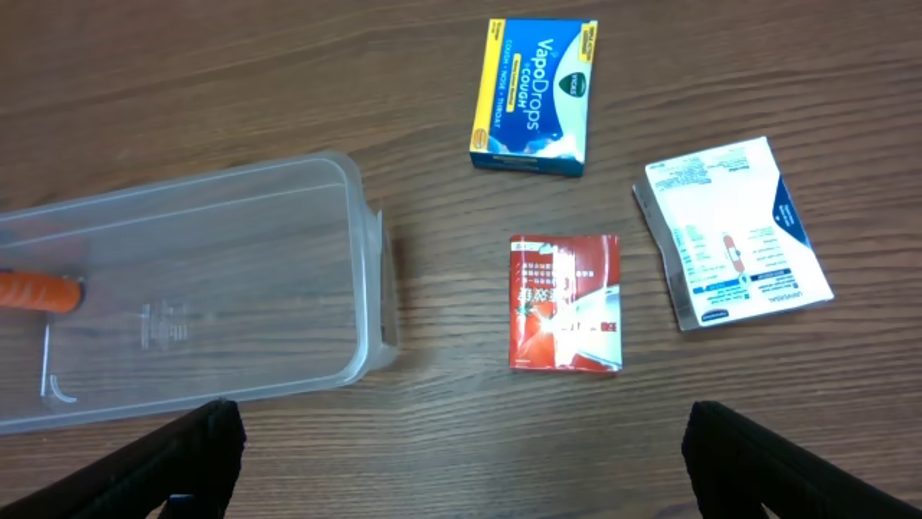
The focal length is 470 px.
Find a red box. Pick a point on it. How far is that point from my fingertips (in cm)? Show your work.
Where the fingertips would meet: pixel (455, 429), depth ≈ 9.5 cm
Red box: pixel (566, 303), depth ≈ 29.7 cm
Ahead = object depth - fingertip depth = 29.7 - 9.5 = 20.2 cm
Right of the fingertips ≈ 7.0 cm
Down from the fingertips ≈ -0.6 cm
Distance = √(ahead² + right² + down²) = √(20.2² + 7.0² + (-0.6)²) = 21.4 cm
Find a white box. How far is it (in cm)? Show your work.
Position in the image: (732, 234)
Opposite edges: (703, 151), (758, 316)
Size in pixels = √((758 - 703)² + (316 - 151)²) = 174 px
Real size ≈ 10.8 cm
Depth = focal length × real size / size in pixels = 470 × 10.8 / 174 = 29.2 cm
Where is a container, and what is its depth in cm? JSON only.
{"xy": [218, 274], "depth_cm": 37.3}
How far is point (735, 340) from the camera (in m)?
0.30
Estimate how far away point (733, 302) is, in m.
0.27
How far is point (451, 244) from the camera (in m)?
0.35
